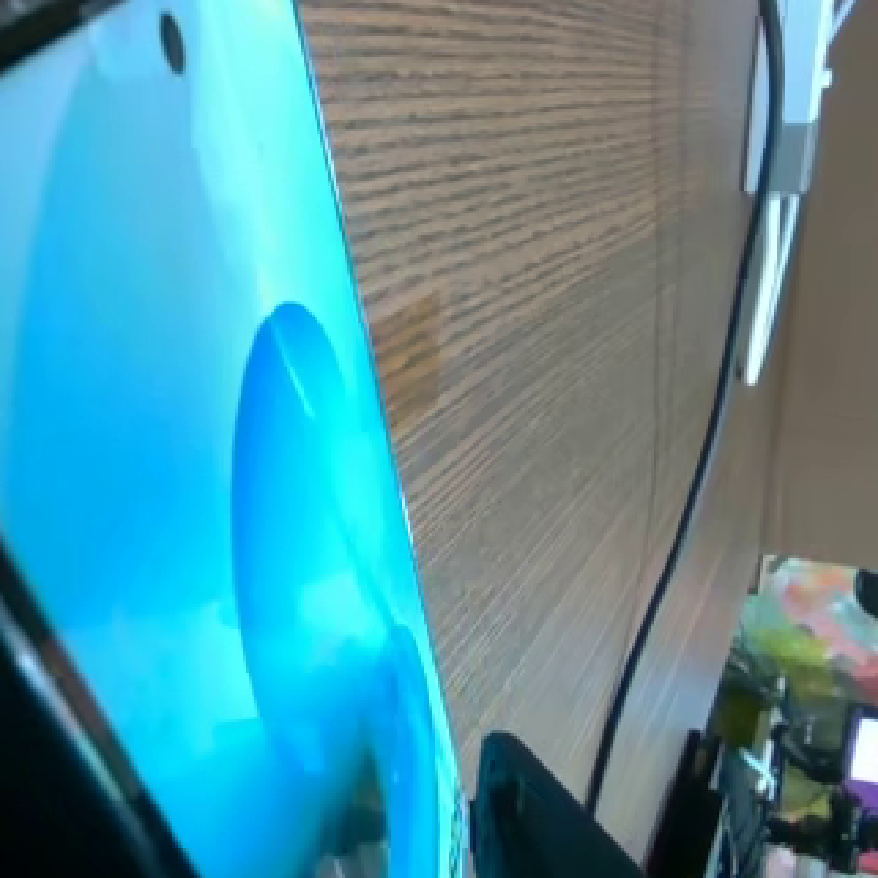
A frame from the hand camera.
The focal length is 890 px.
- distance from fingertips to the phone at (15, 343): 6.2 cm
